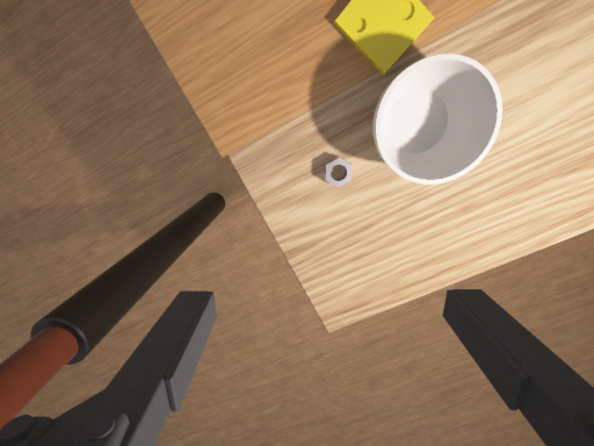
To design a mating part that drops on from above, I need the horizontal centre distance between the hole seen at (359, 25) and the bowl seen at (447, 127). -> Approximately 13 cm.
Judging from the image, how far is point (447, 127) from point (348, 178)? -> Approximately 13 cm.
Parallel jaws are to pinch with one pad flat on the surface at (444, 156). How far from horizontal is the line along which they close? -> Approximately 28 degrees.
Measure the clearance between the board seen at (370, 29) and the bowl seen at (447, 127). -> Approximately 2 cm.
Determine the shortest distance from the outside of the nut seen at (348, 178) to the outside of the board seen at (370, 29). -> Approximately 10 cm.
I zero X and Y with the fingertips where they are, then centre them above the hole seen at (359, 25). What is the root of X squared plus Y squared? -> Approximately 16 cm.
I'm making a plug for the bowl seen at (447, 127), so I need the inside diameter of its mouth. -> Approximately 11 cm.
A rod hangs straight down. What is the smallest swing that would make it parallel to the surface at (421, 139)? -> Approximately 90 degrees.
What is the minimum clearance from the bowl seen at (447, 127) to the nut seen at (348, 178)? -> Approximately 4 cm.
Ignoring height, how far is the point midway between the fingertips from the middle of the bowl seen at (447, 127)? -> Approximately 13 cm.
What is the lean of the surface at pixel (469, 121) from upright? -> Approximately 25 degrees.
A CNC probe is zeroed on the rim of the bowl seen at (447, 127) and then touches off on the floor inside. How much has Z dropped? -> Approximately 6 cm.
